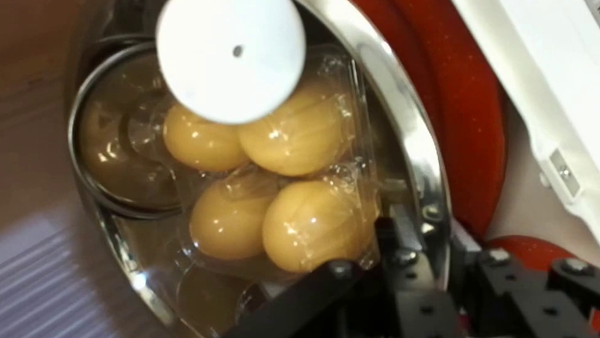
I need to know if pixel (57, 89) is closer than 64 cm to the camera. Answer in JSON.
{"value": true}
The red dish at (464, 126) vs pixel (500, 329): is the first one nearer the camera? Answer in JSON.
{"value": false}
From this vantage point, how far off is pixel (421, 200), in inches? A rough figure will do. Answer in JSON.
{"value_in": 6}
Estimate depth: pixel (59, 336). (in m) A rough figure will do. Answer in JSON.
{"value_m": 0.31}
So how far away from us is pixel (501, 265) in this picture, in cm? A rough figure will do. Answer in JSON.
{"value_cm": 12}
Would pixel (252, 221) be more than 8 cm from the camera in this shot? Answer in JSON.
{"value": true}
